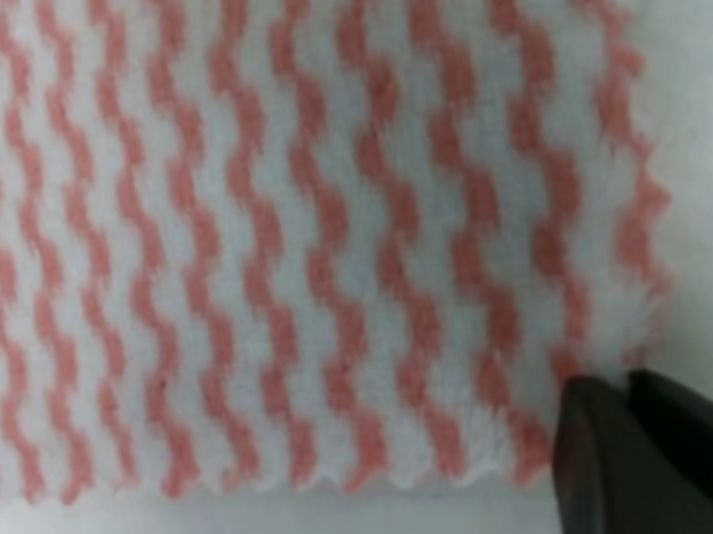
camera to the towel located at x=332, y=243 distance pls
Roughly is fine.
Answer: Somewhere near 14 cm.
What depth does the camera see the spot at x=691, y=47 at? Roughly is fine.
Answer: It's about 11 cm away.
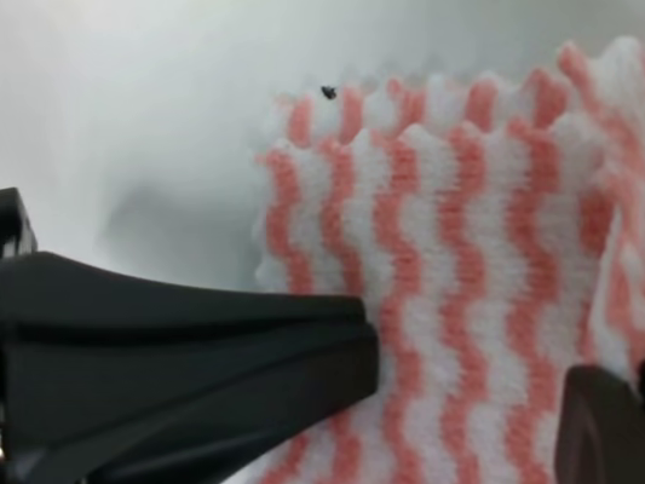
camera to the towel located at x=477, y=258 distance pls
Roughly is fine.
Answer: Somewhere near 15 cm.
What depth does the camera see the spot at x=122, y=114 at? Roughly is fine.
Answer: It's about 20 cm away.
